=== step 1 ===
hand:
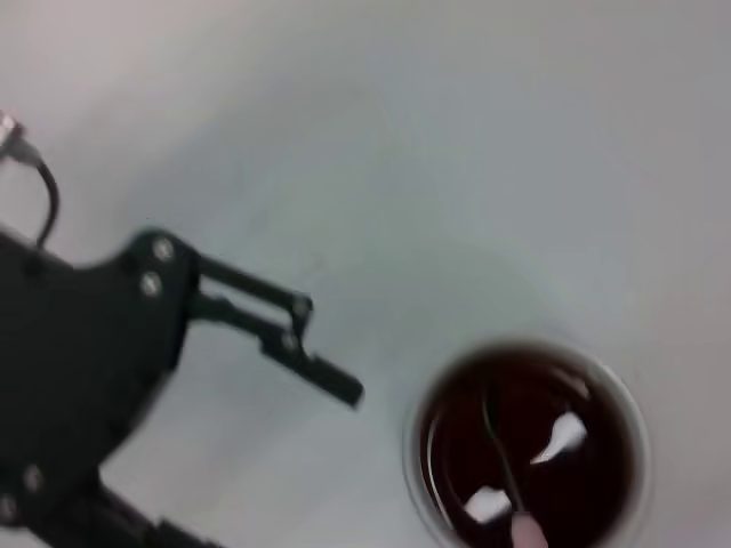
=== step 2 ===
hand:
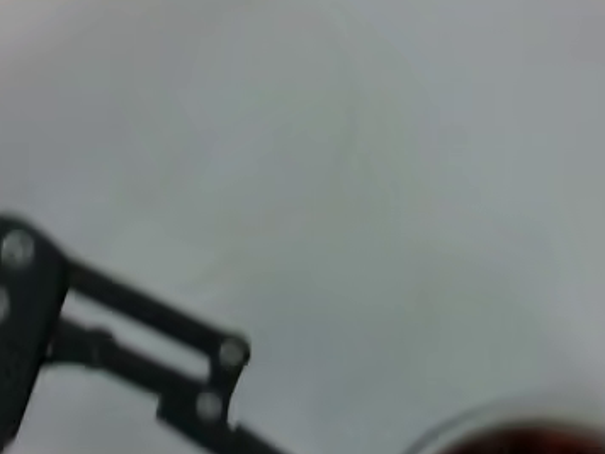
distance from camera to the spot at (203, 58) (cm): 35.6
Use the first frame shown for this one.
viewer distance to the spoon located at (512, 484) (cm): 30.0
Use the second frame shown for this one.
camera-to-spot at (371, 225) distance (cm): 33.0
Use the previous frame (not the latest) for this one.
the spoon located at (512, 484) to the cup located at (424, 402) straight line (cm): 5.1
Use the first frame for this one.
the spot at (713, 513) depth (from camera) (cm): 28.6
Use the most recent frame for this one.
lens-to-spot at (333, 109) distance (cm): 34.5
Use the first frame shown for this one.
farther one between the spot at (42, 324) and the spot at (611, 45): spot at (611, 45)
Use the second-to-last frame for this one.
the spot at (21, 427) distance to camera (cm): 18.1
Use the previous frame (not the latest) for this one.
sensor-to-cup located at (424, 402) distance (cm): 31.7
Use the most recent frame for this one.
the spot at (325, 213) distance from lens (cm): 33.3
